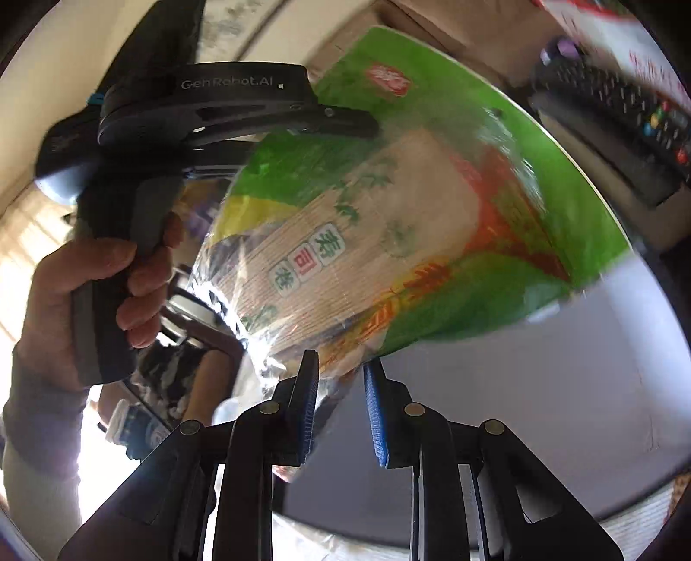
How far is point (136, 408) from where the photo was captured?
85.4 cm

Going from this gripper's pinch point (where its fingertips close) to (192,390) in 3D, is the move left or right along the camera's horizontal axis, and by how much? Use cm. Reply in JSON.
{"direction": "left", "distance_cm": 64.9}

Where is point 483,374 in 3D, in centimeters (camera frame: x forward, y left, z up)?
(20.5, -12.9, -8.0)

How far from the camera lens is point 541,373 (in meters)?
0.16

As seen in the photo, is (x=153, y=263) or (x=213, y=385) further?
(x=213, y=385)

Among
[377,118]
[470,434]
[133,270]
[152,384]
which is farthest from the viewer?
[152,384]

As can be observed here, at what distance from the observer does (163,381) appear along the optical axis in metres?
1.00

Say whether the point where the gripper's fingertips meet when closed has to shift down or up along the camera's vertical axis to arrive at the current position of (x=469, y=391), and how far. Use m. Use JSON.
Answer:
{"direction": "down", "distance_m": 0.059}

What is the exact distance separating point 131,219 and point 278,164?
0.10 m

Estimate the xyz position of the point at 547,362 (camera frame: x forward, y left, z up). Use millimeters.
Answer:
(161, -169, -62)

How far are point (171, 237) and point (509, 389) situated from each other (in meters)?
0.26

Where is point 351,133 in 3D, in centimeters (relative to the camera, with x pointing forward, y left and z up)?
(13.6, -0.7, 8.9)

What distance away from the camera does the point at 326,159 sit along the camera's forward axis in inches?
5.95

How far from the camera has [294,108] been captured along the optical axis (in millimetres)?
106

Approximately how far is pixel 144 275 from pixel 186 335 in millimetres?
1181

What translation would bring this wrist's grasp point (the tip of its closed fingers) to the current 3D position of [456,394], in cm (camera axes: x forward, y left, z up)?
(8.6, -10.7, -6.4)

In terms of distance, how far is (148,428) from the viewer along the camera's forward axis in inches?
32.35

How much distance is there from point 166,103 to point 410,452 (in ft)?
0.49

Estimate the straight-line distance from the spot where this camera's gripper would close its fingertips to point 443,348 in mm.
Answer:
167

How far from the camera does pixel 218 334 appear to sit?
1.14 metres

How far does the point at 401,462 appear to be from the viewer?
2.72 inches

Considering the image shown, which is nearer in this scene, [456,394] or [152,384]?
[456,394]

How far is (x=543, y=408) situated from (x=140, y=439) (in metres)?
1.35

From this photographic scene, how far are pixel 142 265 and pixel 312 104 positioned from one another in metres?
0.12

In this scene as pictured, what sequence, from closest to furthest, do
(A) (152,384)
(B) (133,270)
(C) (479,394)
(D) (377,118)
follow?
1. (B) (133,270)
2. (D) (377,118)
3. (C) (479,394)
4. (A) (152,384)

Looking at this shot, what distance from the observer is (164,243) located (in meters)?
0.12
